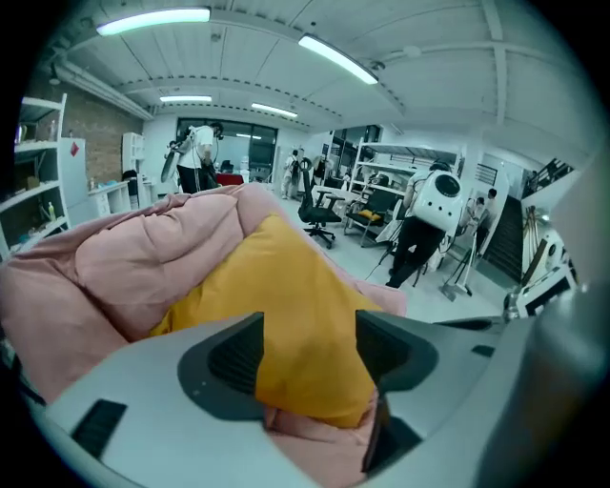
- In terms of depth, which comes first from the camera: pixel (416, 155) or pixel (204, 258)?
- Pixel (204, 258) is closest.
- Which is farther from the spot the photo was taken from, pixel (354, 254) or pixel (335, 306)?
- I think pixel (354, 254).
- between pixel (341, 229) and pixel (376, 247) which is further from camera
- The more distant is pixel (341, 229).
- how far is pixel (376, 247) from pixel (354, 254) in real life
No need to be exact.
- That's roughly 0.6 meters.
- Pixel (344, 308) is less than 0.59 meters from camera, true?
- Yes
